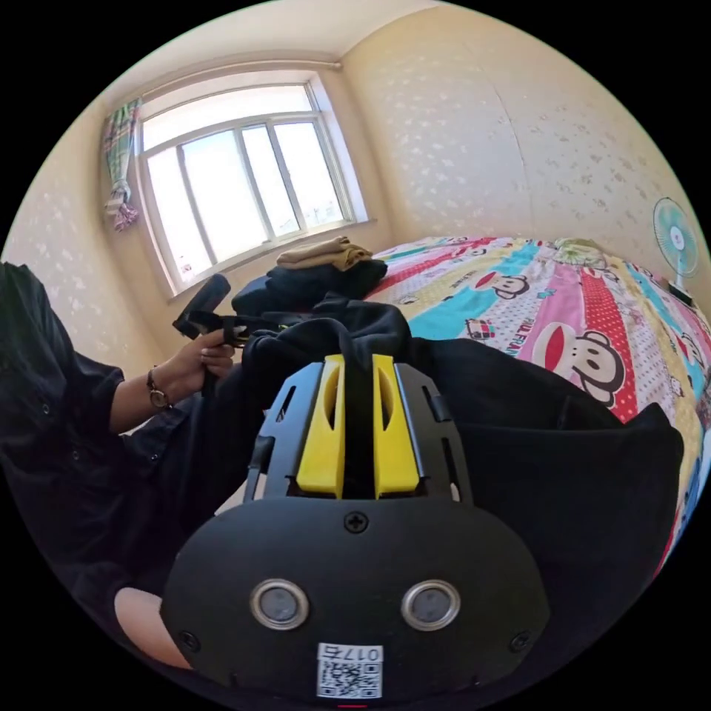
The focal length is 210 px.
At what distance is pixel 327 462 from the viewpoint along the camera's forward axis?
0.215 feet

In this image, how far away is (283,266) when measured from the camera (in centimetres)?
60.3

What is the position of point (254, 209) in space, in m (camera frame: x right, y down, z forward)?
(-0.840, -1.277, 1.330)

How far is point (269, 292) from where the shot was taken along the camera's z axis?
25.41 inches

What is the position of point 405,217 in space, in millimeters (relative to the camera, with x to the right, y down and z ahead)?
(475, -1374, 1653)

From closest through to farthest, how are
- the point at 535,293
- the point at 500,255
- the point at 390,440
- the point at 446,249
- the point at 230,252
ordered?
the point at 390,440 < the point at 535,293 < the point at 500,255 < the point at 446,249 < the point at 230,252

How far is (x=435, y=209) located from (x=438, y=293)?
1452 millimetres

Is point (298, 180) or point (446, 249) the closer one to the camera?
point (446, 249)

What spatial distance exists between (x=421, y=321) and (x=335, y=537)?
1.391 ft

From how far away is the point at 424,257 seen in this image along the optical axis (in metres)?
0.95

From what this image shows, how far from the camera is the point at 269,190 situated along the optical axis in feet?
4.36

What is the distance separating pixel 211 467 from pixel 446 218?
2012 millimetres

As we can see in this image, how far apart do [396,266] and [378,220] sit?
4.038ft

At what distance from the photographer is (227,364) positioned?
0.29 m

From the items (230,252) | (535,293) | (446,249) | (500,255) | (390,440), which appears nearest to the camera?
(390,440)

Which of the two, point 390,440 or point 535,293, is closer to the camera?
point 390,440

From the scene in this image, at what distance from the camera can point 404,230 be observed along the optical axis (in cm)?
174.7

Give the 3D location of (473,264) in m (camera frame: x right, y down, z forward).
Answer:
(0.467, -0.390, 0.689)

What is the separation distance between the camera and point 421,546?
3.8cm

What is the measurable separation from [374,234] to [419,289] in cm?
153.3

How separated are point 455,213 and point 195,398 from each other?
1916 millimetres

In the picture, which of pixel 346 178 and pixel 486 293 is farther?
pixel 346 178

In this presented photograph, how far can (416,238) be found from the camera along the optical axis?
169.9 centimetres
